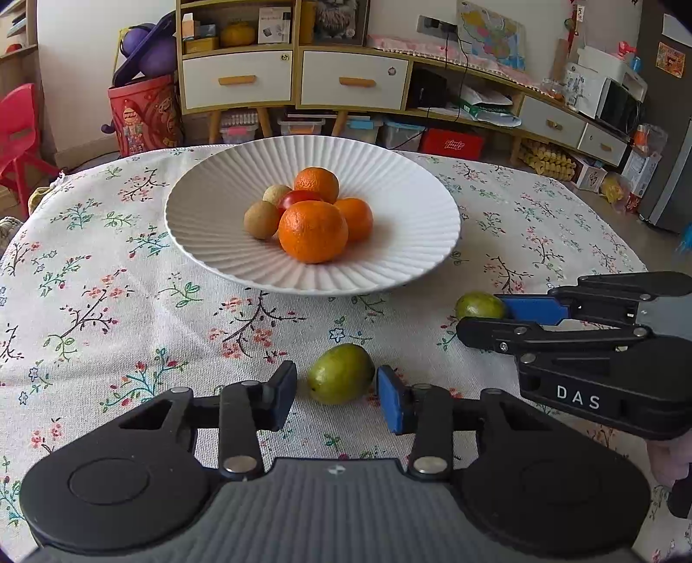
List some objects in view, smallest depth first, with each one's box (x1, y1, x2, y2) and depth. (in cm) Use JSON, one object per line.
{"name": "orange fruit", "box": [278, 201, 349, 263], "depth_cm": 18.0}
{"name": "brown round fruit", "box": [243, 200, 281, 240], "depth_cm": 20.4}
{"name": "orange fruit", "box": [334, 197, 373, 243], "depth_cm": 21.3}
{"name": "red tomato", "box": [278, 190, 323, 214], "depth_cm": 21.7}
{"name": "white plate", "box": [165, 136, 461, 296], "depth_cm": 22.3}
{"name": "orange fruit", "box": [294, 167, 339, 204], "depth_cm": 23.3}
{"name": "red bucket", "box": [108, 75, 182, 157], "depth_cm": 81.8}
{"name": "wooden cabinet", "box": [183, 49, 293, 110], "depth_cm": 82.8}
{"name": "wooden cabinet", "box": [301, 51, 412, 110], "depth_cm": 88.1}
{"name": "clear plastic storage box", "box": [220, 124, 258, 144], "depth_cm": 100.5}
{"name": "clear plastic storage box", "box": [278, 119, 325, 136], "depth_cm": 103.6}
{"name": "clear plastic storage box", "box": [340, 118, 383, 144], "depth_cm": 109.1}
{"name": "clear plastic storage box", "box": [383, 119, 425, 152], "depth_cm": 113.6}
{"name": "red box", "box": [419, 129, 485, 160], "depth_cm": 116.4}

